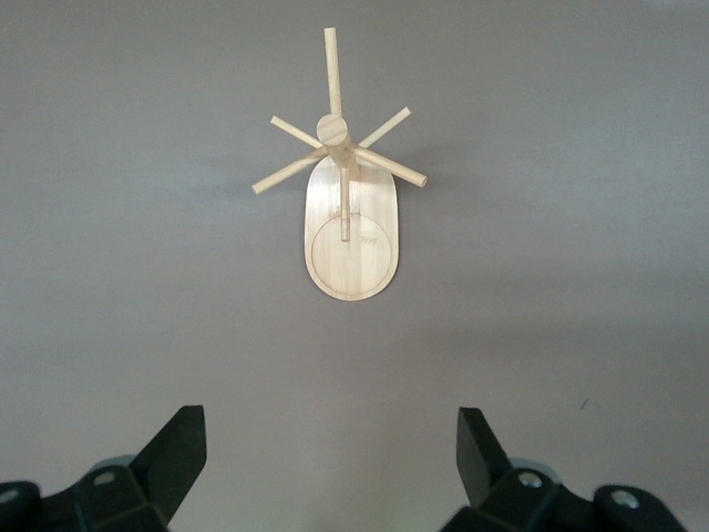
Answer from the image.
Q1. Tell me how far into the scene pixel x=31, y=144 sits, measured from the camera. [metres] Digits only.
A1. 0.644

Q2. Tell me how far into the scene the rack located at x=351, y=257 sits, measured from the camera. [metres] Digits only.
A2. 0.636

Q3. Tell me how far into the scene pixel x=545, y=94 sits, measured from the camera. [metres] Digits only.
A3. 0.609

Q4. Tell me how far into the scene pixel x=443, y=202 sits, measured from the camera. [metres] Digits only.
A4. 0.631

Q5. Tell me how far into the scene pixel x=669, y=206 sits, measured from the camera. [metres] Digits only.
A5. 0.618

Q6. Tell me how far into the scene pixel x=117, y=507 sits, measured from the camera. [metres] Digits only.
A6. 0.093

